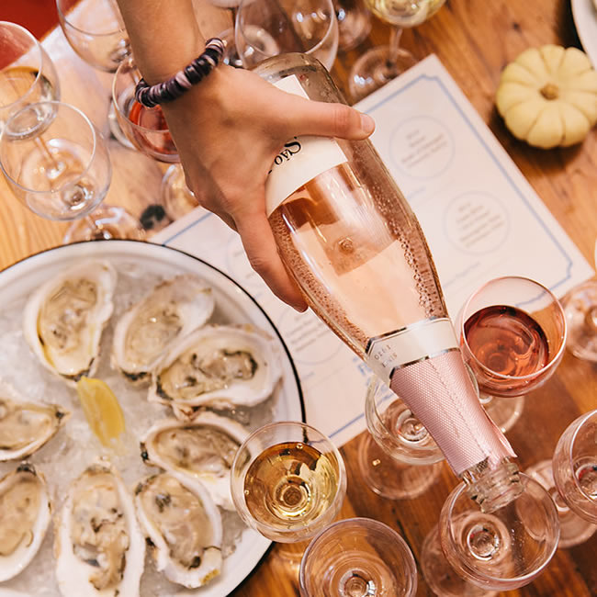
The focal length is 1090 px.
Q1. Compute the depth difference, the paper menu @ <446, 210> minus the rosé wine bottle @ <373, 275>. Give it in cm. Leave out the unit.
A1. 17.2

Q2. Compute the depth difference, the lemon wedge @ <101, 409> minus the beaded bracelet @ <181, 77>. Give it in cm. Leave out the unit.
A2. 16.3

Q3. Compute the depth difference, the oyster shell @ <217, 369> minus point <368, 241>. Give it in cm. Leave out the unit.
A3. 14.0

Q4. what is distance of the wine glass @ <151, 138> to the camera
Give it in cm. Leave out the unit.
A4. 76.3

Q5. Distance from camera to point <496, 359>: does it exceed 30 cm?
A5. Yes

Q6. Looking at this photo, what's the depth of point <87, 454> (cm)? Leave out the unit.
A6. 80.2

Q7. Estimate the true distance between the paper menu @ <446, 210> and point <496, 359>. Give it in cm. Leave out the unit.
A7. 14.4

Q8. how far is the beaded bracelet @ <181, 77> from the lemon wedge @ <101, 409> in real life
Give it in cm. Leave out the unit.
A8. 27.8

